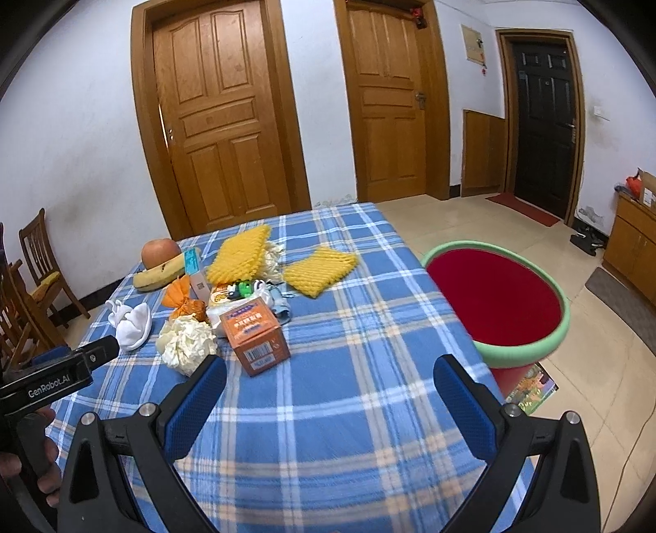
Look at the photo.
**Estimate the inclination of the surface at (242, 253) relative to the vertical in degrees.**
69

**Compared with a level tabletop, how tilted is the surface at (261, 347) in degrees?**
85

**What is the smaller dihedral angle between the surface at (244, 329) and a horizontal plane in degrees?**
2

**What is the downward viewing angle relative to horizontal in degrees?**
33

